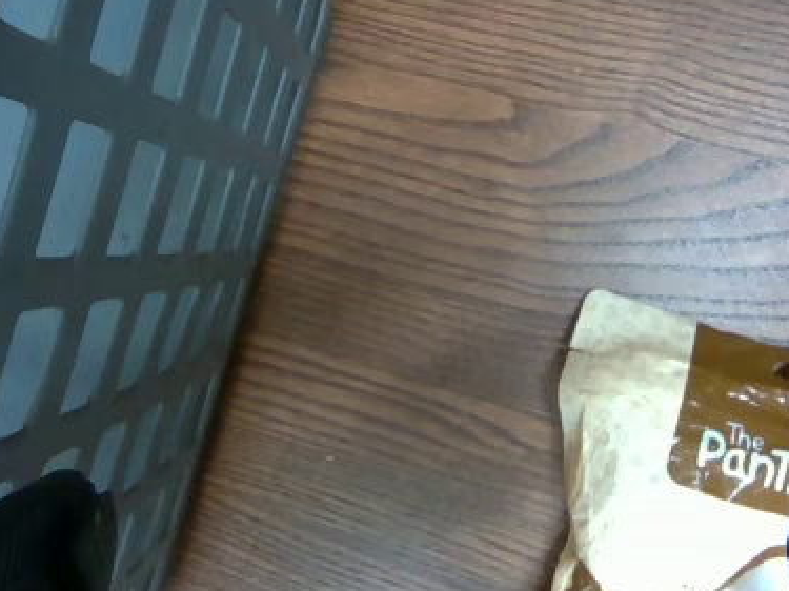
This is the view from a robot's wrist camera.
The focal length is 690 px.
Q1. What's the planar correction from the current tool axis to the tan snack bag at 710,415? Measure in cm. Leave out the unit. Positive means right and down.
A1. [9.9, 7.9]

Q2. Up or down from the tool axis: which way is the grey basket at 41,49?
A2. up

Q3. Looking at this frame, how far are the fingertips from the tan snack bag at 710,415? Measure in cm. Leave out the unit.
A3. 17.7

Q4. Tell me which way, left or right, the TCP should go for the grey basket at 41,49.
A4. left

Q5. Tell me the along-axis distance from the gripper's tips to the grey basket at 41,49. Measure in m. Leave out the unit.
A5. 0.047

